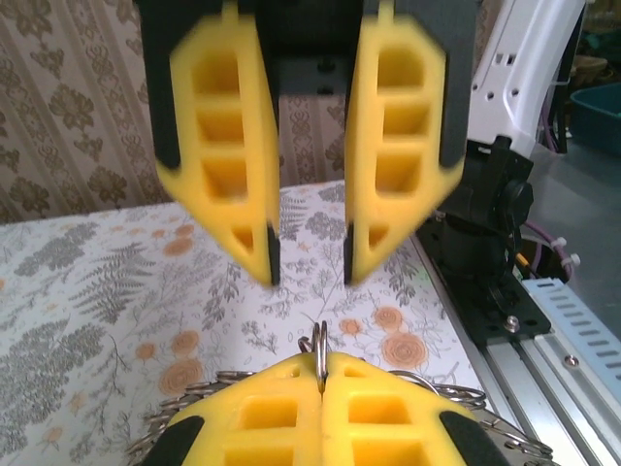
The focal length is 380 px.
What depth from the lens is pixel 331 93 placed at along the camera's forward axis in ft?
0.461

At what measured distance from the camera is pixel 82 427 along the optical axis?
30.9cm

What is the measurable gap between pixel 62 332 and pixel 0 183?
16.45 inches

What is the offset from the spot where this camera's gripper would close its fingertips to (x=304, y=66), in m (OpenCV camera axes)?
(-0.005, -0.090, 0.033)

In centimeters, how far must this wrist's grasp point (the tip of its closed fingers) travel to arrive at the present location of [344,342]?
27.0

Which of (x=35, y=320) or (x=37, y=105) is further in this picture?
(x=37, y=105)

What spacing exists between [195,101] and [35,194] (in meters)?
0.749

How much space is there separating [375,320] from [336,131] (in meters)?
0.364

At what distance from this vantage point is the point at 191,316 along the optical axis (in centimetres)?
40.3

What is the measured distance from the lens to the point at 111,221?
0.596 metres

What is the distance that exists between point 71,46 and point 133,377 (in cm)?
48.2

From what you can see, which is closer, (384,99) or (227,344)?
(384,99)

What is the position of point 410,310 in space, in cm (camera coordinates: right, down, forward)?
(9.7, 7.6, 37.6)

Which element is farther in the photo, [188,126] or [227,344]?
[227,344]

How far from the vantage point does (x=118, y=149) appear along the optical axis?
24.78 inches

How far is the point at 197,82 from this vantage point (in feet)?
0.287

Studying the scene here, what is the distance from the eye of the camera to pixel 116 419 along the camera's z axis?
1.023ft

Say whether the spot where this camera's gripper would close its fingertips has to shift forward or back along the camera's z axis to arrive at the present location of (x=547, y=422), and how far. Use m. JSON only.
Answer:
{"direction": "forward", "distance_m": 0.180}

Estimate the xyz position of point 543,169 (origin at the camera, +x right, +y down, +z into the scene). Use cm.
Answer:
(35.5, -9.9, 57.8)

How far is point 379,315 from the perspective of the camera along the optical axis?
37.6 centimetres

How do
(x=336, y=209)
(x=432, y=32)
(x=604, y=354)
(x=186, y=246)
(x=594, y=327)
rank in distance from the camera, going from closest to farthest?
(x=432, y=32) < (x=604, y=354) < (x=594, y=327) < (x=186, y=246) < (x=336, y=209)

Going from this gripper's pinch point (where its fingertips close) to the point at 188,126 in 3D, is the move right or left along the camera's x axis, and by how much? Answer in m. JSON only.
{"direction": "left", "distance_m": 0.031}

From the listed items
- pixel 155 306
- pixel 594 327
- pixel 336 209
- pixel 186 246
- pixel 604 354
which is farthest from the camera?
pixel 336 209

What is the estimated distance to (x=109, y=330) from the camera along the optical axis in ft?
1.307

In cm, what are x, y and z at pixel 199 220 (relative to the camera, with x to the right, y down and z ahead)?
(-2.7, -0.3, 9.0)

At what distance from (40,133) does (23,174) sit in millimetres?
91

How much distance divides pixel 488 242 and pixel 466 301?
6.1 cm
